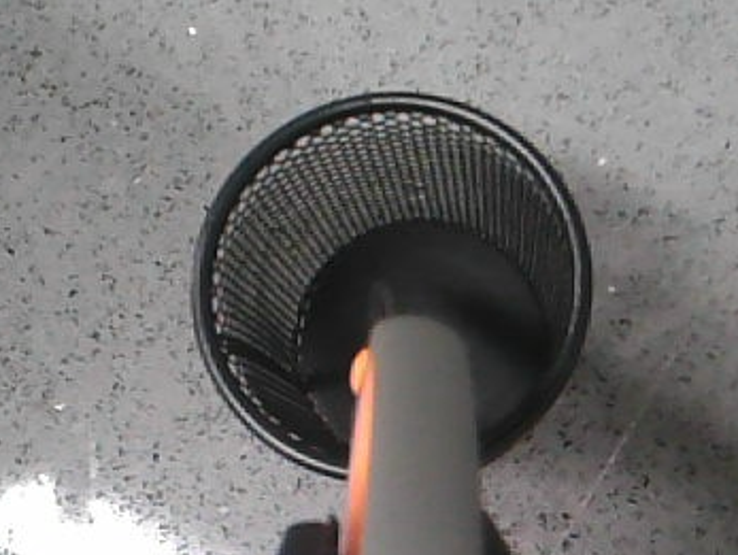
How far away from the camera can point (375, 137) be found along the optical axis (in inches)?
10.01

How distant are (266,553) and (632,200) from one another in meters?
0.156

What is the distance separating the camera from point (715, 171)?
32.4 cm

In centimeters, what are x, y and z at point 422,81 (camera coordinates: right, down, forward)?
(1.7, -6.4, 34.2)

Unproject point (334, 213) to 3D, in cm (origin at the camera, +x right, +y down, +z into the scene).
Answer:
(-1.0, -1.8, 29.2)

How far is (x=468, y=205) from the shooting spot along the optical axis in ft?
0.963

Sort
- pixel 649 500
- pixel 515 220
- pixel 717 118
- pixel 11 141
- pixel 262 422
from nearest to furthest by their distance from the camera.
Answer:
1. pixel 262 422
2. pixel 515 220
3. pixel 649 500
4. pixel 717 118
5. pixel 11 141

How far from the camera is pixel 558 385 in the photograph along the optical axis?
22.3 cm

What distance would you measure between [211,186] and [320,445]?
125mm

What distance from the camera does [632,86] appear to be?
1.093 feet

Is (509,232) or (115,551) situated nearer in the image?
(509,232)

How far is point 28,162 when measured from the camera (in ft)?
1.151

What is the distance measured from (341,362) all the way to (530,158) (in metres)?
0.105

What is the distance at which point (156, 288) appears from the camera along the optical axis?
336mm

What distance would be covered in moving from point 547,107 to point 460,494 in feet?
0.852

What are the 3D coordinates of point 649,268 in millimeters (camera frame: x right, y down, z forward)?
(86, -3, 319)

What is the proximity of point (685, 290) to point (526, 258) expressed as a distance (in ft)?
0.191

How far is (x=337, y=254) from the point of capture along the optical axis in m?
0.315

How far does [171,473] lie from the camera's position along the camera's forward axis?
1.055ft

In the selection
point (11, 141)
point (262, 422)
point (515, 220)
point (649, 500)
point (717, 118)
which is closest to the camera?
point (262, 422)

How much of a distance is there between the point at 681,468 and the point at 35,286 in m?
0.210

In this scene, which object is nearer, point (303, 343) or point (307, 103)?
point (303, 343)

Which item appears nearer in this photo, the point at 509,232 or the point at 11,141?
the point at 509,232
